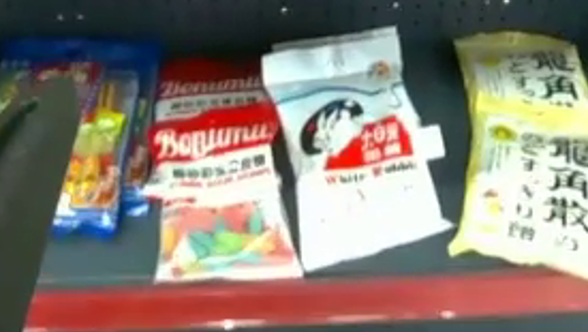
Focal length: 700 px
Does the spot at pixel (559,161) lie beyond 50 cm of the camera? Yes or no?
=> Yes
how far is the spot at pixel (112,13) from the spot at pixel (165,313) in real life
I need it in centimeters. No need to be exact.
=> 33 cm
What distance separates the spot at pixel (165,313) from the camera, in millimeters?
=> 622 mm
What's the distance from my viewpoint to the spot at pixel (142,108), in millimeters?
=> 712 mm
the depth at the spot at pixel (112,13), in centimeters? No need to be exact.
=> 75 cm
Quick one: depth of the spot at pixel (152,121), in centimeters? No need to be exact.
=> 71 cm
